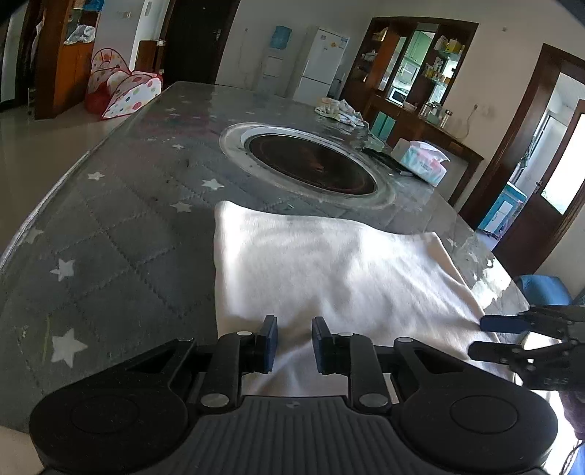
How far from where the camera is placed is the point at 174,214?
23.0 centimetres

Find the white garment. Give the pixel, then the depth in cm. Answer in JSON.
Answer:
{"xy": [329, 263], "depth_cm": 23.4}

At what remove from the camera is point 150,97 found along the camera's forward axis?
2120mm

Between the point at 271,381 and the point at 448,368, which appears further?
the point at 271,381

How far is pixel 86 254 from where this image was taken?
0.539ft

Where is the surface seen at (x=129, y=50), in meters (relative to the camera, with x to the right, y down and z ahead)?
(-2.007, -2.514, 2.114)

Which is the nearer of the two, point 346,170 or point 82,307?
point 82,307

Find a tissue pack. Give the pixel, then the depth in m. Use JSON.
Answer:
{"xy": [422, 163], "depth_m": 0.564}

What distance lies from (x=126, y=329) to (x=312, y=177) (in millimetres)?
328

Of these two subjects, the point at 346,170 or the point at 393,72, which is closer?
the point at 346,170

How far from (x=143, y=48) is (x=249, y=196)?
12.605 ft

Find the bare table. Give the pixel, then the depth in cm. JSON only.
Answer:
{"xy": [128, 227], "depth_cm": 20.0}

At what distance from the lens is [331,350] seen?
0.334 feet

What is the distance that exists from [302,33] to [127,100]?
2795 millimetres

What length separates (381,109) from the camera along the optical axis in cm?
189.6

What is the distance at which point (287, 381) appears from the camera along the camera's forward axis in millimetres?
144

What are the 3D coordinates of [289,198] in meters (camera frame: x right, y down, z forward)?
(-0.007, -0.068, 0.315)

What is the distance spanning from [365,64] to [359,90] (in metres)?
0.500

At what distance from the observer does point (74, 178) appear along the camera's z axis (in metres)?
0.221

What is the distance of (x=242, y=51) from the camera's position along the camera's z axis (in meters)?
3.195

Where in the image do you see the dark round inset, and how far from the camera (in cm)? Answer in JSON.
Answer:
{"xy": [311, 164], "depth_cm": 43.5}
